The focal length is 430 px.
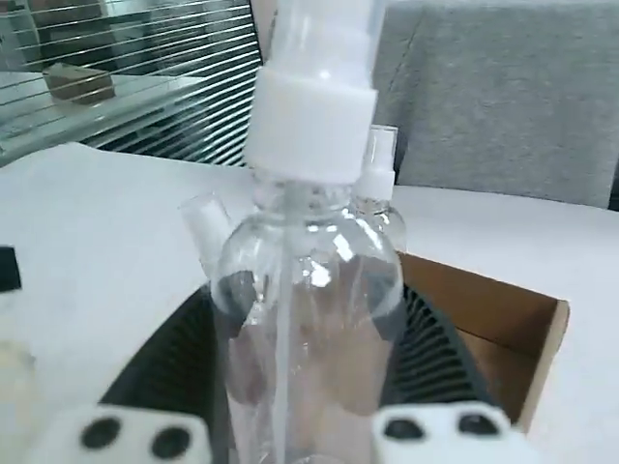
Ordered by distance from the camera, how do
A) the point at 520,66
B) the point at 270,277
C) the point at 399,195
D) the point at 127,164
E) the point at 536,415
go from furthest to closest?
1. the point at 127,164
2. the point at 399,195
3. the point at 520,66
4. the point at 536,415
5. the point at 270,277

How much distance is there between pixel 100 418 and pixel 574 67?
0.411 meters

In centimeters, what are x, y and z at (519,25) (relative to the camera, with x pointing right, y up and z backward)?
(16.4, 16.8, -35.6)

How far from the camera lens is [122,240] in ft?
1.606

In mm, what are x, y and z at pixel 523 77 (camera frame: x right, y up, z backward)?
(176, 132, -374)

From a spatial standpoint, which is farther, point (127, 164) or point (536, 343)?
point (127, 164)

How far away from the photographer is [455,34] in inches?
14.81

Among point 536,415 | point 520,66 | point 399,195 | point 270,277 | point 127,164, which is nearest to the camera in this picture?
point 270,277

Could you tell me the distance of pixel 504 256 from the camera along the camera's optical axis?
416 millimetres

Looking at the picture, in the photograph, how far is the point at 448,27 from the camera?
378 millimetres

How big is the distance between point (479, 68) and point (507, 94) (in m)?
0.035

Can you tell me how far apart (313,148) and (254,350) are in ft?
0.150

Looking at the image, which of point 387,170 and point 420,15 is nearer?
point 387,170

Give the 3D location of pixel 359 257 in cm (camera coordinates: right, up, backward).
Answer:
(0.9, -0.5, -9.2)

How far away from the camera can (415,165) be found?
0.470 meters

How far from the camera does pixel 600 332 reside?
32.2 centimetres

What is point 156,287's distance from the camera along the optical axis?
15.97 inches

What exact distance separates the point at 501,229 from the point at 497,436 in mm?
420

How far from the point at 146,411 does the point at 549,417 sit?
0.261 metres

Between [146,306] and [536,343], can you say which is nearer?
[536,343]

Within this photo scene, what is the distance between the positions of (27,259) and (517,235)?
0.513m

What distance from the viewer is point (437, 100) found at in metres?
0.418

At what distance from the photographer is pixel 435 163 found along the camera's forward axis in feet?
1.501
